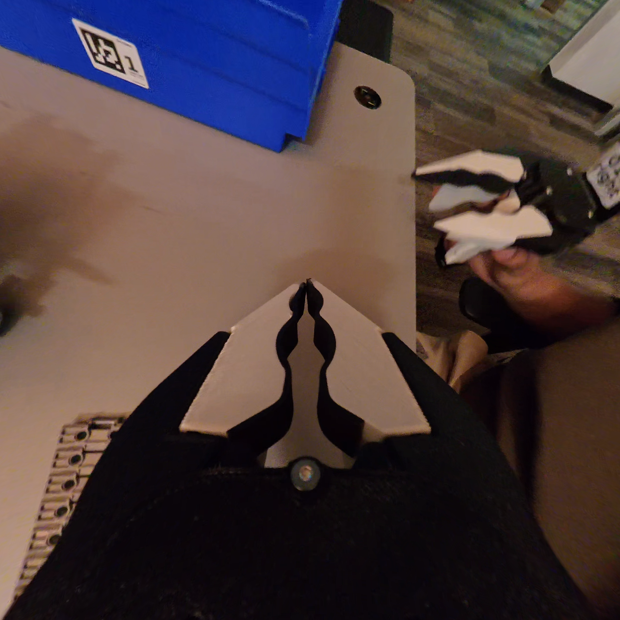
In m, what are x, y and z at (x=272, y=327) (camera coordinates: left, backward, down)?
(0.014, -0.099, 0.007)

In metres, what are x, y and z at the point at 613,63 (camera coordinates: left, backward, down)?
(-2.163, -1.855, -1.760)

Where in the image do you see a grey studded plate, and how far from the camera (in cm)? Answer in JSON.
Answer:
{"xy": [66, 469], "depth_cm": 14.1}

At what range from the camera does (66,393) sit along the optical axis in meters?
0.16

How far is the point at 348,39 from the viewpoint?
60.13 inches

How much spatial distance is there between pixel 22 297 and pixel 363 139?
32.0 centimetres

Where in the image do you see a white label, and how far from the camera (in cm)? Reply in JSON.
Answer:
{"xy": [110, 53], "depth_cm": 19.1}

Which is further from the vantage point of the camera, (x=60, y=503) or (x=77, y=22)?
(x=77, y=22)

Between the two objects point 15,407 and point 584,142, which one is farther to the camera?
point 584,142

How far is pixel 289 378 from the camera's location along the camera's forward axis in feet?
0.26

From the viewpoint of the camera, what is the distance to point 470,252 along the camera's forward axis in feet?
0.74

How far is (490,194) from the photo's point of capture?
233 millimetres

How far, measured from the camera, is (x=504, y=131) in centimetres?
170.6

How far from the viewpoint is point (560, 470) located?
20.7 cm

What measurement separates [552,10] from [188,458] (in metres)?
4.41

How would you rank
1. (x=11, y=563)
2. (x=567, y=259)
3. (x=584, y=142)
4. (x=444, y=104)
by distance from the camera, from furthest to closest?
(x=584, y=142)
(x=444, y=104)
(x=567, y=259)
(x=11, y=563)

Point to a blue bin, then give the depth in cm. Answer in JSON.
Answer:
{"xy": [201, 67], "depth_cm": 18.5}

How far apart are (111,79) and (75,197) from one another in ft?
0.35

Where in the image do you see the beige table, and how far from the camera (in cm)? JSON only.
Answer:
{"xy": [167, 234], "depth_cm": 19.9}

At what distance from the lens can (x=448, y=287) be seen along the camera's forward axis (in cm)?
120.1

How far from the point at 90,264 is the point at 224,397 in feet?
0.57
